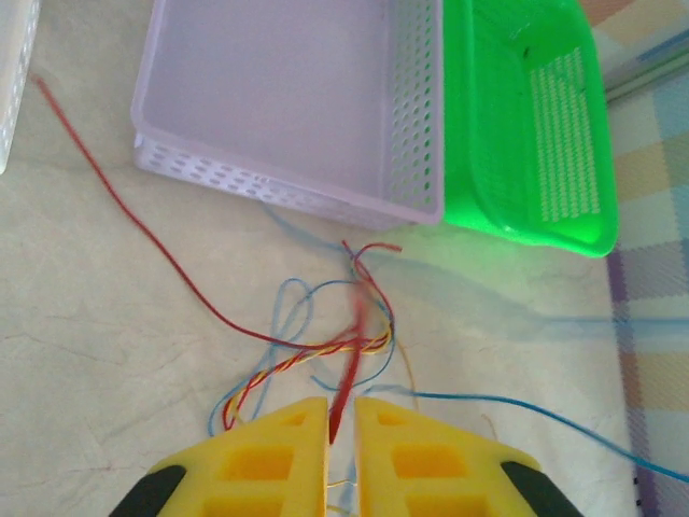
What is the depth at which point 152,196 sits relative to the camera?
32.4 centimetres

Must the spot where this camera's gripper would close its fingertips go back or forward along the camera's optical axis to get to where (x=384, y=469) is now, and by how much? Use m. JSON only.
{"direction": "back", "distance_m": 0.030}

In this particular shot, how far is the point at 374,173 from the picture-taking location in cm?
44.5

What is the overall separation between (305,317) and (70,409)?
183 millimetres

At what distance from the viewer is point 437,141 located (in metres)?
0.39

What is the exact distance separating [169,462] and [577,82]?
0.68 metres

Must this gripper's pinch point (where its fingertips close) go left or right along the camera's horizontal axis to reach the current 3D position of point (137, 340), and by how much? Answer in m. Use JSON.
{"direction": "left", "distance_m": 0.144}

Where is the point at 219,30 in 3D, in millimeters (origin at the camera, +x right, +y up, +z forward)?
(-108, 207, 379)

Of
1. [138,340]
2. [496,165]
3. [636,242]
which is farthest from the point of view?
[636,242]

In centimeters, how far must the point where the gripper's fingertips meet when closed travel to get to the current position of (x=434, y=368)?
37.0

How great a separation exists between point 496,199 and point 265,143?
0.32 meters

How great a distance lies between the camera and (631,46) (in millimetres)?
679

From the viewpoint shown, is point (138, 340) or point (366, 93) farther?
point (366, 93)

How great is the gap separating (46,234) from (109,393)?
0.381ft

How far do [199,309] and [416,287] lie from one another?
22.6cm

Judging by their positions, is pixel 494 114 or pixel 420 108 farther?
pixel 494 114

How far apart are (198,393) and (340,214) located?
18.9 cm

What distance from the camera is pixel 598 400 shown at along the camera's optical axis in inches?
23.24

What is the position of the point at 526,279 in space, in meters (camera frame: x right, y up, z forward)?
(0.248, -0.026, 0.554)

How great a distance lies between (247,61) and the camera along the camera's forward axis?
1.275 ft

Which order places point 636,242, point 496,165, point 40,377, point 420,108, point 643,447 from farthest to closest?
point 636,242
point 643,447
point 496,165
point 420,108
point 40,377

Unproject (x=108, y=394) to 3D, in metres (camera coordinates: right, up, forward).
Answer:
(-0.156, -0.091, 0.284)

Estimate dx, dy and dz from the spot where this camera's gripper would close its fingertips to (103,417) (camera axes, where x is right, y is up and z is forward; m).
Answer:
(-0.158, -0.070, 0.188)

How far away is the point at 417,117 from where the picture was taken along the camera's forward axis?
0.42 meters

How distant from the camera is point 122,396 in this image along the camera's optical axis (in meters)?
0.29

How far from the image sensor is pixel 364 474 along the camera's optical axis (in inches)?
2.77

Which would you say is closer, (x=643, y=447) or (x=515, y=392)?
(x=515, y=392)
